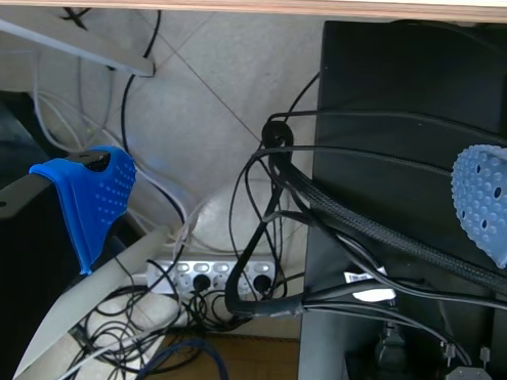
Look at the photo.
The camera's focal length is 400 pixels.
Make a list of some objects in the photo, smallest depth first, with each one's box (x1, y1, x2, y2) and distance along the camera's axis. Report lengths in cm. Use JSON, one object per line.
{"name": "white power strip", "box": [146, 255, 276, 295], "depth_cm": 84.1}
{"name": "white cable", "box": [172, 179, 263, 260], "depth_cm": 86.5}
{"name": "white cable", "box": [167, 224, 304, 255], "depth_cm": 87.6}
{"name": "white cable", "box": [77, 57, 114, 149], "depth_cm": 88.3}

